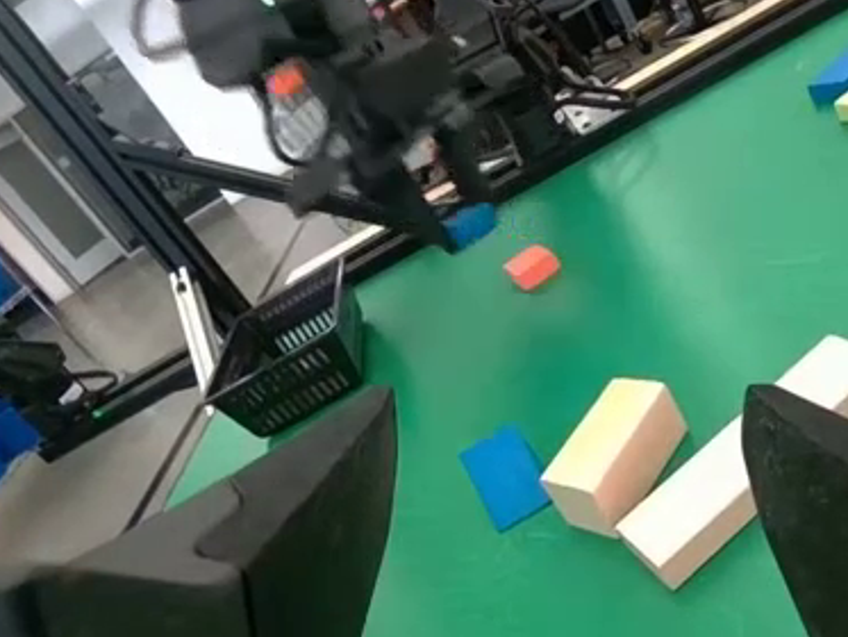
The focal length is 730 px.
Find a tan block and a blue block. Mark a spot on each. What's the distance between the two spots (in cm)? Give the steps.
Tan block: at (601, 474), depth ≈ 28.5 cm
Blue block: at (501, 462), depth ≈ 34.2 cm
Difference across the image ≈ 4.0 cm
Depth difference = 34.2 − 28.5 = 5.7 cm
Distance = √(difference across the image² + depth difference²) = √(4.0² + 5.7²) = 7.0 cm
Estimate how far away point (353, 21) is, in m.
0.466
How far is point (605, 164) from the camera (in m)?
0.643
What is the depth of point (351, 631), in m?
0.084
